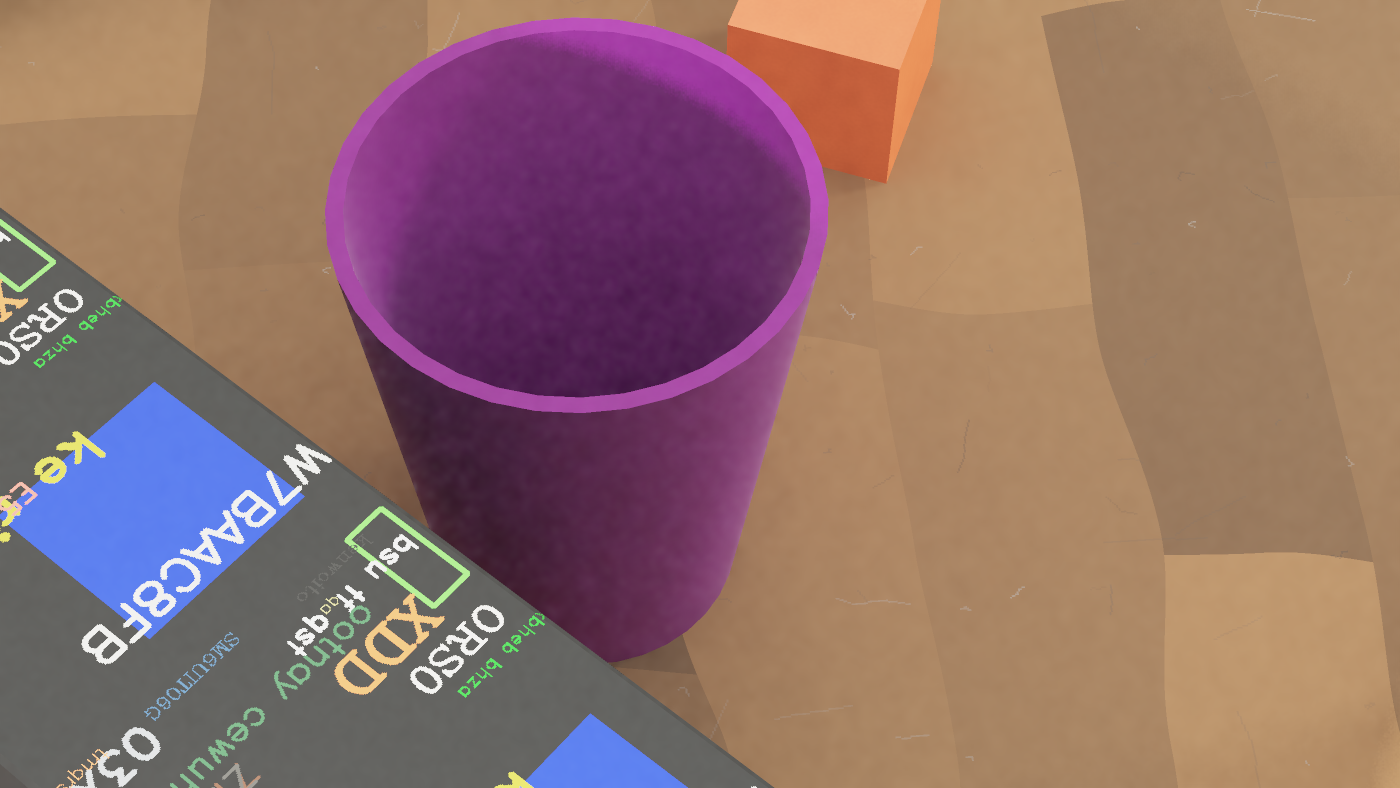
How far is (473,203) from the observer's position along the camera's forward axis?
1.616ft

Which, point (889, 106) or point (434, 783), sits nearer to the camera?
point (434, 783)

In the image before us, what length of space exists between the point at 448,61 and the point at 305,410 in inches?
4.39

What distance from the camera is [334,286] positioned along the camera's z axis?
0.57 m

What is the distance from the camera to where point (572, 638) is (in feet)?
1.05

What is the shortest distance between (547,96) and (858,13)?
0.352ft

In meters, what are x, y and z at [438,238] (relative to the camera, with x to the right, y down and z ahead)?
(-0.048, -0.029, 0.491)

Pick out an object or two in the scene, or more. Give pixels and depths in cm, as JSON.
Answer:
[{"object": "cube", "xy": [842, 70], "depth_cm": 56.3}]

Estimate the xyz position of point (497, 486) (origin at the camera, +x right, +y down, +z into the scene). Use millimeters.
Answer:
(-34, 16, 454)

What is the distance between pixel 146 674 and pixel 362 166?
0.16 meters

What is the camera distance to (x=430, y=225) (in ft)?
1.60

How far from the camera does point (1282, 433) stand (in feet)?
1.81

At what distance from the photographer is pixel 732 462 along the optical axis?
1.528ft

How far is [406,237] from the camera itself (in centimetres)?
48.1

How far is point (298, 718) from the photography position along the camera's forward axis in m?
0.31

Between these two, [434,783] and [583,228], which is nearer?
[434,783]

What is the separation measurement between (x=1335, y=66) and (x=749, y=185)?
0.19 metres
